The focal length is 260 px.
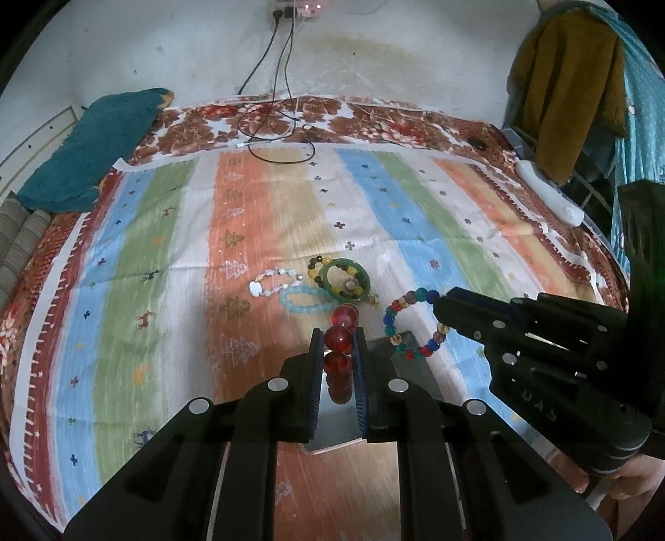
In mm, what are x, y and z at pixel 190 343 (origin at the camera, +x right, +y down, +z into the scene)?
(-177, 82, 265)

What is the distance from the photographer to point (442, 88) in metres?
0.853

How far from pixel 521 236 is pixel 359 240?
1.561ft

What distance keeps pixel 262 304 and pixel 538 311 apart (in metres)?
0.298

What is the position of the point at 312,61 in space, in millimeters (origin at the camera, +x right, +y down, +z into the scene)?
(-91, -789, 700)

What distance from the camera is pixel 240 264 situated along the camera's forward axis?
14.12 inches

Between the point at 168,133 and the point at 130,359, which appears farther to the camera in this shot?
the point at 168,133

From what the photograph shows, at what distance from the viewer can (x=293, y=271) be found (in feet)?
1.208

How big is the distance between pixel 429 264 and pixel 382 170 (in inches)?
12.70

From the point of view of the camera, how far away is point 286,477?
19.0 centimetres

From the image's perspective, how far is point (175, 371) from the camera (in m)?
0.238

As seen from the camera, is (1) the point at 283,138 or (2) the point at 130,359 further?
(1) the point at 283,138

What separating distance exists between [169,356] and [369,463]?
0.257 metres

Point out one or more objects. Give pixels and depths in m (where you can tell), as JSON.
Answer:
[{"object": "striped bedspread", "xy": [416, 217], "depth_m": 0.500}, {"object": "multicoloured bead bracelet", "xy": [412, 323]}, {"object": "grey metal box", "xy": [410, 366]}]

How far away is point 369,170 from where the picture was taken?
1.973 ft

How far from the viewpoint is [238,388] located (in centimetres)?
24.1

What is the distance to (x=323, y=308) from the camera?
0.337 meters

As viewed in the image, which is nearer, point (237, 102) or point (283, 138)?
point (283, 138)
